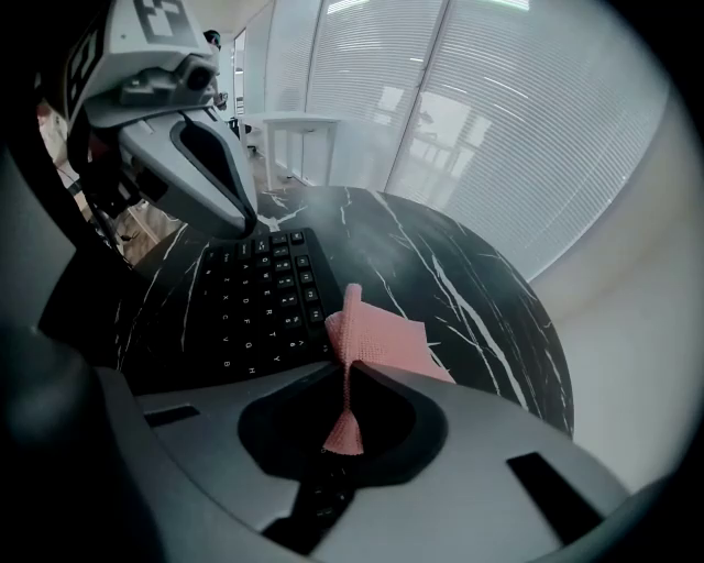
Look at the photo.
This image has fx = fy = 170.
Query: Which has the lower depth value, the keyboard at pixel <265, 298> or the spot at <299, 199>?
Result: the keyboard at pixel <265, 298>
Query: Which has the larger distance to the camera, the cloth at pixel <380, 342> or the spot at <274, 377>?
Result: the cloth at pixel <380, 342>
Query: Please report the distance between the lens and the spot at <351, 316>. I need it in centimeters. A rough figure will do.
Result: approximately 12 cm
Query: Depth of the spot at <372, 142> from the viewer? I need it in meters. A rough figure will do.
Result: approximately 0.93 m
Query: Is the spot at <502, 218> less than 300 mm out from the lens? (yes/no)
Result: no
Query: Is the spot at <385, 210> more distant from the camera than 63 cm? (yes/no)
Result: no
